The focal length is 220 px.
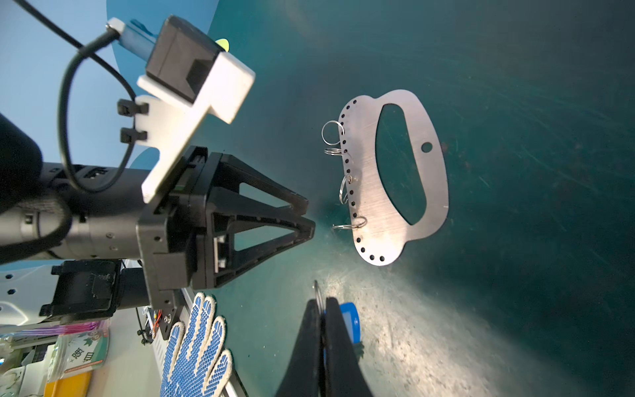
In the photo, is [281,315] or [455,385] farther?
[281,315]

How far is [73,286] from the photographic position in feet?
1.002

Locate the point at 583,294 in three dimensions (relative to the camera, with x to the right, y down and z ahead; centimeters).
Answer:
(13.1, 5.3, 11.1)

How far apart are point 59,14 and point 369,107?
683mm

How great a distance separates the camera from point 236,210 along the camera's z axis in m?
0.141

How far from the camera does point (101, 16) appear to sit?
495 millimetres

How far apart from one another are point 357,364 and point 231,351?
277mm

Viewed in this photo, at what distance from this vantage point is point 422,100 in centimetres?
18.4

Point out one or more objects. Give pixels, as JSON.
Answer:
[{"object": "keys", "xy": [351, 319]}]

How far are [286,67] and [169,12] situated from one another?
1.576 ft

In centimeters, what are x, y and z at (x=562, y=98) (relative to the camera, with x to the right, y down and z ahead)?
(14.3, -4.5, 13.1)

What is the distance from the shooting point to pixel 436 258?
0.154 m

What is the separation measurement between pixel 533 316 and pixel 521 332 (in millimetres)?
10

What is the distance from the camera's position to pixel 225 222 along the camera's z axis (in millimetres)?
141

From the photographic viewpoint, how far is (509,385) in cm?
12.0

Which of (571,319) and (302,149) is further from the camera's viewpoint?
(302,149)

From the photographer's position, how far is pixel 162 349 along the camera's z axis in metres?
0.364

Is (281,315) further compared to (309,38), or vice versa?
(309,38)
